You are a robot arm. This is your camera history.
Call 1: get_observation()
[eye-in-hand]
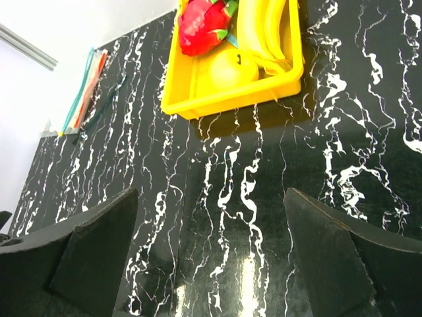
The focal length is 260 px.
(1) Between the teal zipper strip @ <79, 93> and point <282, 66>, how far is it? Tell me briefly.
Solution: About 605 mm.
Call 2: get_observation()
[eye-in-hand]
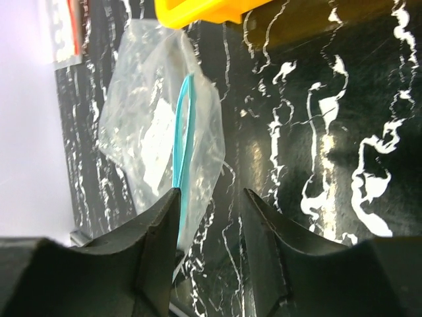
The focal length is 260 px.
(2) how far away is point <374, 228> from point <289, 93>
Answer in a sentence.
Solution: The distance is about 116 mm.
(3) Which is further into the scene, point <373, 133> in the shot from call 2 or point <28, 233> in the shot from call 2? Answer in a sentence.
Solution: Point <28, 233> in the shot from call 2 is further away.
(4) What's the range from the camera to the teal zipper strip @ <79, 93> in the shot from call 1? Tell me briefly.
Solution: About 737 mm.
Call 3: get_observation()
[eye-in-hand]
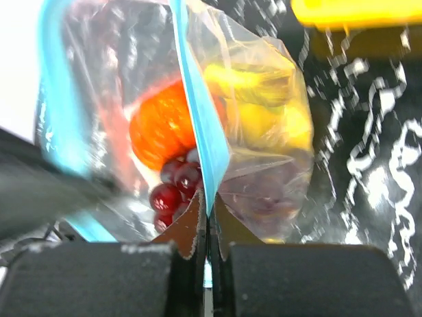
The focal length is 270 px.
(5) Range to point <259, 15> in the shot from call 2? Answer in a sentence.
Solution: Its depth is about 217 mm.
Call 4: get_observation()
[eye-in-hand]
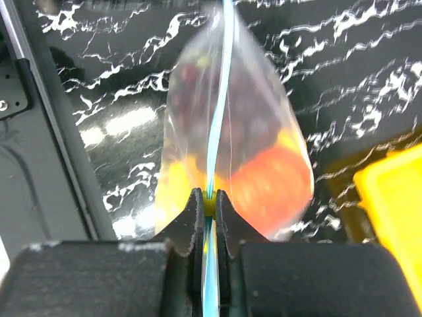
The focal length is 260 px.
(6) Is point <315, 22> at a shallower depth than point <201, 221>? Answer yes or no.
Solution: no
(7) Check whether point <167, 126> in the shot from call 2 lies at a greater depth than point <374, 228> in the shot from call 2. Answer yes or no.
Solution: yes
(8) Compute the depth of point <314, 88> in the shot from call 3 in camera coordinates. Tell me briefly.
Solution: About 321 mm.
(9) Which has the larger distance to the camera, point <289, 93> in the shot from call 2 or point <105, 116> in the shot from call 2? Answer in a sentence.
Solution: I'd go with point <105, 116> in the shot from call 2.
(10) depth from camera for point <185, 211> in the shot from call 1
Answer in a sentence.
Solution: That's 435 mm.
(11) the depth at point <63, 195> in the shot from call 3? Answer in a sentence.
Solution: I'd estimate 131 mm.
